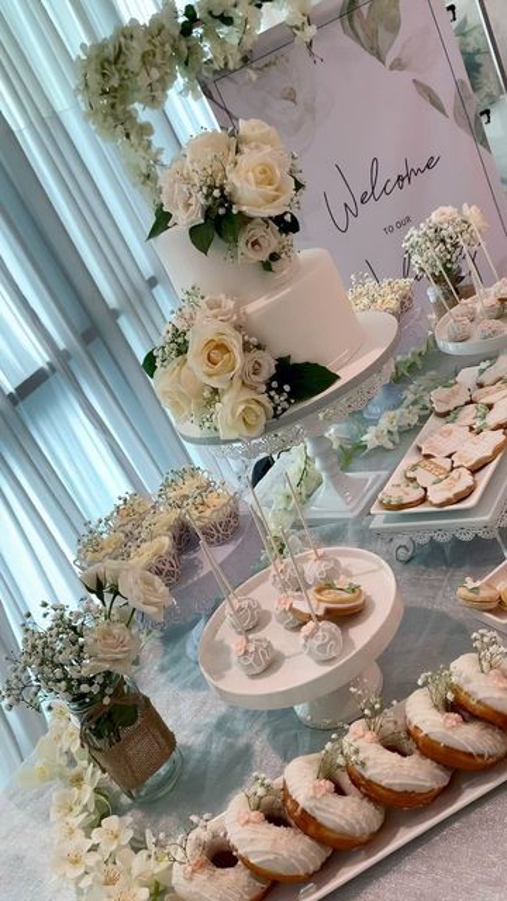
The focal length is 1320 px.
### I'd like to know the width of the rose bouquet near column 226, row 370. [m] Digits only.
0.20

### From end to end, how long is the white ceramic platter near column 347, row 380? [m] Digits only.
0.31

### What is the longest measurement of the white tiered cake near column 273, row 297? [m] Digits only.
0.30

